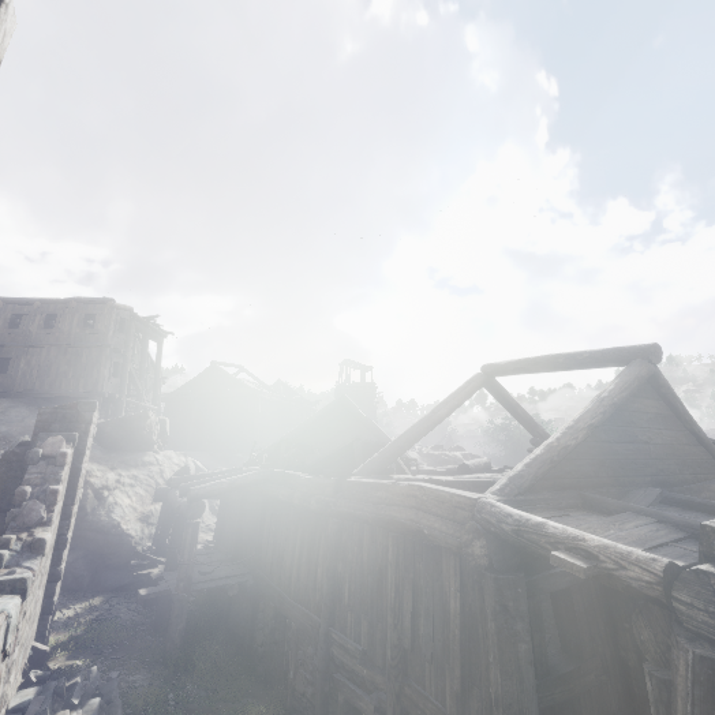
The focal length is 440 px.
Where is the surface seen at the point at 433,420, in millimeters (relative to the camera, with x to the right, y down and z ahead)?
(2054, 1648, 11828)

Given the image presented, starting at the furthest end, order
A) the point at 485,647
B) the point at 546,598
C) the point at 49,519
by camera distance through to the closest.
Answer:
the point at 546,598, the point at 49,519, the point at 485,647

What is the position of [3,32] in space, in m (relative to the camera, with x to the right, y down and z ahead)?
(-1.55, -1.43, 1.85)

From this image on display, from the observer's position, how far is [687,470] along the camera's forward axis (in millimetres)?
9405

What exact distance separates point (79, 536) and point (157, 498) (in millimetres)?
2854

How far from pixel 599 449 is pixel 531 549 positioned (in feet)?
11.2

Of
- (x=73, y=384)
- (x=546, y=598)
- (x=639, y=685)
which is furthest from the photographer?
(x=73, y=384)

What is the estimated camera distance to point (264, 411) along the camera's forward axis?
42182 mm

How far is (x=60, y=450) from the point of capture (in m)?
11.0

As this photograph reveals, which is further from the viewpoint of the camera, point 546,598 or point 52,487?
point 546,598

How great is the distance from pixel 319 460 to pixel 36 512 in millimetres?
6498

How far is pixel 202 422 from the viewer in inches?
1637

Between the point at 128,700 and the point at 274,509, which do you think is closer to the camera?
the point at 128,700

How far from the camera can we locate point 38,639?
11501 millimetres

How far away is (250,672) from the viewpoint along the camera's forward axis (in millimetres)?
12314

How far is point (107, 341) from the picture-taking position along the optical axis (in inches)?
1040

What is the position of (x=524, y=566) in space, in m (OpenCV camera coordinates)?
(2.39, 2.94, 6.38)

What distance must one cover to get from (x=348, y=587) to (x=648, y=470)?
6.41 m

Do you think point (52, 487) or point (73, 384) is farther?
point (73, 384)

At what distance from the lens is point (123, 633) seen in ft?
44.5

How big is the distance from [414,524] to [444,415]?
15.9ft

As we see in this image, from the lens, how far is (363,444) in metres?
12.1

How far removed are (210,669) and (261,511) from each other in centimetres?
390
